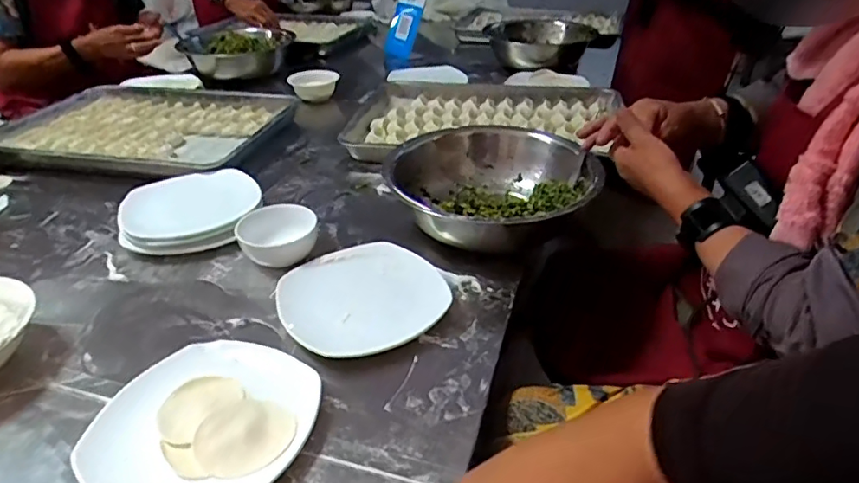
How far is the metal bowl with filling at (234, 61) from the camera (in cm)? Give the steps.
Edge pixels: (174, 47), (294, 40)
Actual span ≈ 30.7 cm
Span in pixels = √((294 − 174)² + (47 − 40)²) = 120 px
Focal length ≈ 550 px
Depth = focal length × actual span / span in pixels = 550 × 30.7 / 120 = 140.7 cm
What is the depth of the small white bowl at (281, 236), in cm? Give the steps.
Edge pixels: (234, 233), (318, 233)
Actual span ≈ 10.8 cm
Span in pixels = 318 − 234 = 84 px
Depth = focal length × actual span / span in pixels = 550 × 10.8 / 84 = 70.7 cm
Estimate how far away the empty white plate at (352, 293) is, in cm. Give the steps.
Edge pixels: (283, 327), (441, 274)
Actual span ≈ 18.9 cm
Span in pixels = √((441 − 283)² + (327 − 274)²) = 167 px
Depth = focal length × actual span / span in pixels = 550 × 18.9 / 167 = 62.2 cm
